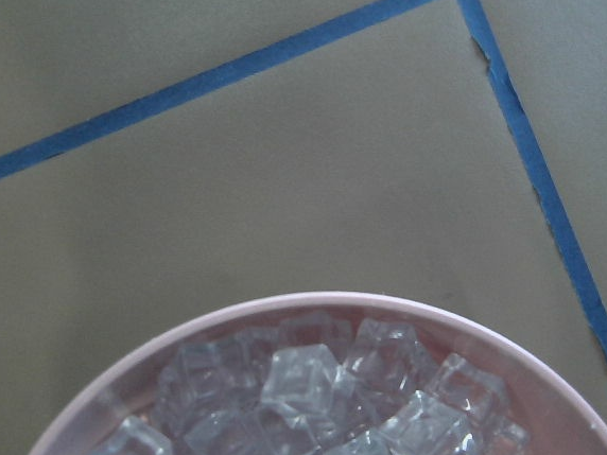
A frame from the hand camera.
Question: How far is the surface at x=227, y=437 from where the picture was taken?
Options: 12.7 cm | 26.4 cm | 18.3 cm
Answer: 18.3 cm

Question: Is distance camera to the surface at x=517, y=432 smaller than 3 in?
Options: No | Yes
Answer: No

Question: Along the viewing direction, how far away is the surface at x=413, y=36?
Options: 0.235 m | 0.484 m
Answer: 0.235 m

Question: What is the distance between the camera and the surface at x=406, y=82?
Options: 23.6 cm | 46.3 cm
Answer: 23.6 cm

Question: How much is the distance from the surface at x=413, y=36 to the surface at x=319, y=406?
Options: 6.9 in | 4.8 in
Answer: 6.9 in

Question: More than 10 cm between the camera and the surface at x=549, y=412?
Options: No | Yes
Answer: Yes

